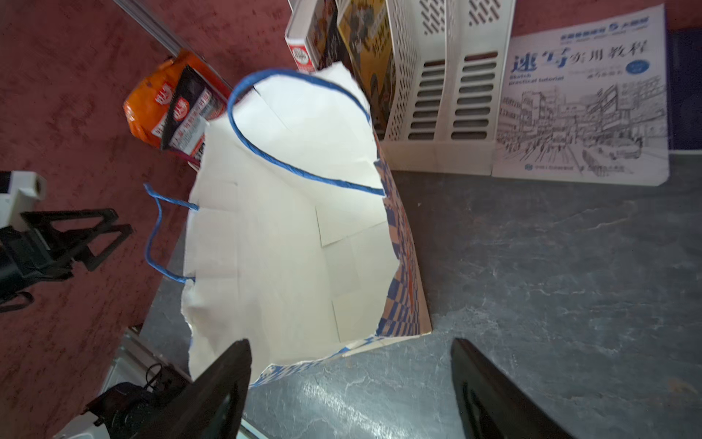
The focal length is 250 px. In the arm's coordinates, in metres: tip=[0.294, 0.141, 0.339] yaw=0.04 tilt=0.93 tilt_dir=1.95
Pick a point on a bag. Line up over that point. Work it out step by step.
Bag: at (301, 269)
Where the gripper would land: (437, 334)
Offset right in the picture ≈ -0.186 m
Offset up in the picture ≈ 0.087 m
Picture right, in the arm's axes = (cos(yaw), sin(yaw)) = (cos(0.04), sin(0.04)) = (0.999, 0.040)
Picture up, in the arm's axes = (-sin(yaw), cos(yaw)) = (-0.040, 0.999)
Move = offset right × picture right + offset up × picture up = -0.186 × (0.999, 0.040) + 0.087 × (-0.040, 0.999) = (-0.189, 0.079) m
Goal = tip + move = (0.294, 0.141) + (-0.189, 0.079) = (0.105, 0.220) m
Distance to move = √((-0.189)² + 0.079²) = 0.205 m
Lined up to begin with (within 0.02 m)? 0.205 ≥ 0.02, so no
